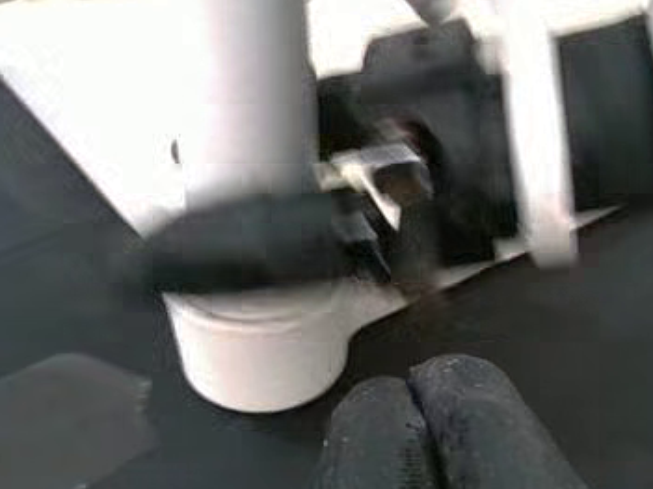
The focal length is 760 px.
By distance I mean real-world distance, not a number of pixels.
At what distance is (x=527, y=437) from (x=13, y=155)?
298 mm

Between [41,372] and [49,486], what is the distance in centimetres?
4.2

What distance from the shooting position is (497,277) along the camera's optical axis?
250 millimetres

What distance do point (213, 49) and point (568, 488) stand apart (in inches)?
4.68

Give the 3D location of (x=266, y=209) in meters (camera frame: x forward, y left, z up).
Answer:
(0.165, 0.013, 0.007)

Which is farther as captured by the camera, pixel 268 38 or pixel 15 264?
pixel 15 264

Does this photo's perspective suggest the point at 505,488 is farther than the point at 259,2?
No

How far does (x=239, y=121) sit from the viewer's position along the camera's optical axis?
6.41 inches

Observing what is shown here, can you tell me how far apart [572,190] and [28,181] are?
8.80 inches

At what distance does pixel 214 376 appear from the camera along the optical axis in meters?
0.195

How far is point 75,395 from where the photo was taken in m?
0.209

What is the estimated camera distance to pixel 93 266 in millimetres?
260

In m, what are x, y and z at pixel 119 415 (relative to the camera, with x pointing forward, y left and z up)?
(0.202, 0.055, -0.046)

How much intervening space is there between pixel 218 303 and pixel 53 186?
154mm

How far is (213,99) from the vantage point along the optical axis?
0.162 m

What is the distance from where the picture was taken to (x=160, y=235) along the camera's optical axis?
0.177 m

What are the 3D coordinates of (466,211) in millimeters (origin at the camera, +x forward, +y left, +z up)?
(172, -32, 7)

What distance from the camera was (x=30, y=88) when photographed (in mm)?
361

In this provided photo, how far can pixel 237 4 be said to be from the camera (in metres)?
0.153

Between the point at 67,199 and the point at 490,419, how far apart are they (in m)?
0.251

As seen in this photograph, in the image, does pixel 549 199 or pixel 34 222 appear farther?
pixel 34 222

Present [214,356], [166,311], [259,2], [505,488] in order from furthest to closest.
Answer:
1. [166,311]
2. [214,356]
3. [259,2]
4. [505,488]

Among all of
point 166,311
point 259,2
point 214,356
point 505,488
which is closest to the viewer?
point 505,488
